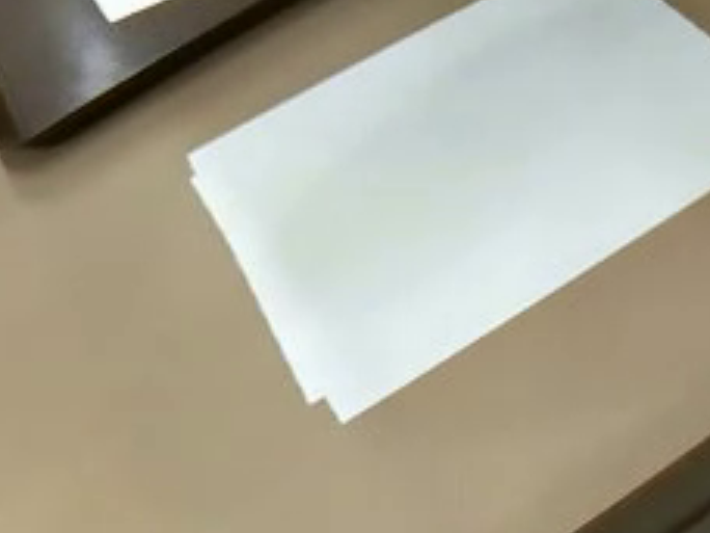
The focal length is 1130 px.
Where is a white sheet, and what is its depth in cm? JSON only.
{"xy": [437, 185], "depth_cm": 61.2}
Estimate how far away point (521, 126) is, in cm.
62.0
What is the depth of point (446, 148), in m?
0.627
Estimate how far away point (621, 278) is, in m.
0.544
